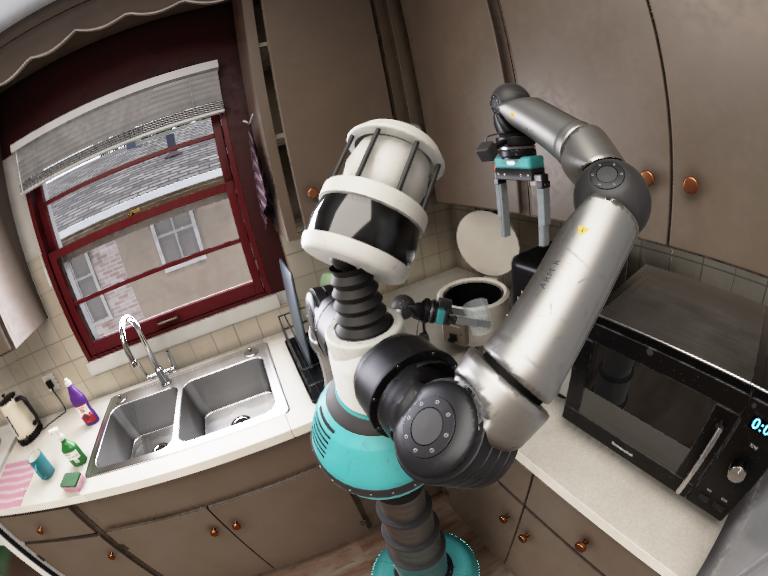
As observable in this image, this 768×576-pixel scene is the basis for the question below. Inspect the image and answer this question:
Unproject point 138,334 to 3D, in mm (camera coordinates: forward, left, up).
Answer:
(1036, 963, -182)

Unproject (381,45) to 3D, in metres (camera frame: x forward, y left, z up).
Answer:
(0.954, 0.009, 0.863)

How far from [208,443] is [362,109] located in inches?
45.80

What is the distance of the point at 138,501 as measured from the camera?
705mm

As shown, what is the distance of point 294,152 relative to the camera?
928 millimetres

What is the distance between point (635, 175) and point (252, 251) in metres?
1.372

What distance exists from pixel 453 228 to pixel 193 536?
182.5cm

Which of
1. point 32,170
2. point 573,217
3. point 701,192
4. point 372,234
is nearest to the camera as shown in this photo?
point 573,217

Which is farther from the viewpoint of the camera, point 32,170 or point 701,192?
point 32,170

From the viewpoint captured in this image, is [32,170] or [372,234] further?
[32,170]

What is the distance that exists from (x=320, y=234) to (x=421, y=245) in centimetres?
132.7

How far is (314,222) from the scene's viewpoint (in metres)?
0.352

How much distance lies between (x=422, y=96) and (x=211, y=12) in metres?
0.952

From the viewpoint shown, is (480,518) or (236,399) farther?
(236,399)

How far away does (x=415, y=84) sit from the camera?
3.341ft

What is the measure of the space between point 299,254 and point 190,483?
3.231ft

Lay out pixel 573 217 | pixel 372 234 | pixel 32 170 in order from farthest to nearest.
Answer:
pixel 32 170 > pixel 372 234 > pixel 573 217

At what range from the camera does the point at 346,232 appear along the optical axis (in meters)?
0.329

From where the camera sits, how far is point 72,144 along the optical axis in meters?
0.760

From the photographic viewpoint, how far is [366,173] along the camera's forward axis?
35.4 centimetres

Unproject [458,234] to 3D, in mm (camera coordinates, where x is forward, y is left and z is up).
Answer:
(1203, -279, 200)

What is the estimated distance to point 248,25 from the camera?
73.8 centimetres

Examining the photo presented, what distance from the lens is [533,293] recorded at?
10.67 inches
